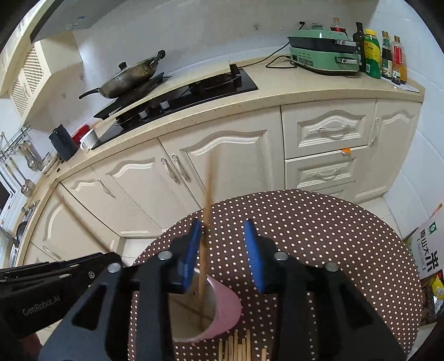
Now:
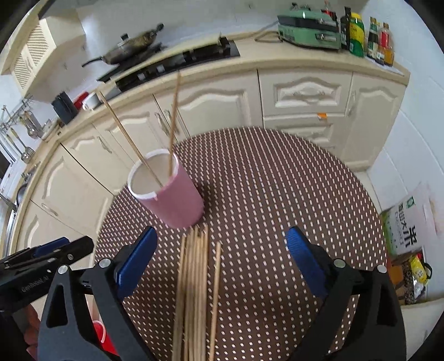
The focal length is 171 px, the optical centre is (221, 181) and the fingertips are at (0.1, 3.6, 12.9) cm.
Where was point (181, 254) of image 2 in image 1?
[220, 358]
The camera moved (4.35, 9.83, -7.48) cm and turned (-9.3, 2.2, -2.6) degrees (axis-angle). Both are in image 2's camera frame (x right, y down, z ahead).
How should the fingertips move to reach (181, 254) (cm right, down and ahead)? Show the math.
Same point in image 1: (220, 358)
Lens distortion: too large to triangulate
Estimated depth ≈ 24.3 cm
Right of the camera ≈ -6.2 cm
Down from the camera ≈ 11.3 cm
Offset = (right, down, depth) − fingertips = (-6.2, 11.3, 24.3) − (0.1, 3.6, 12.9) = (-6.3, 7.7, 11.4) cm
Would closing now pinch that exact spot? no
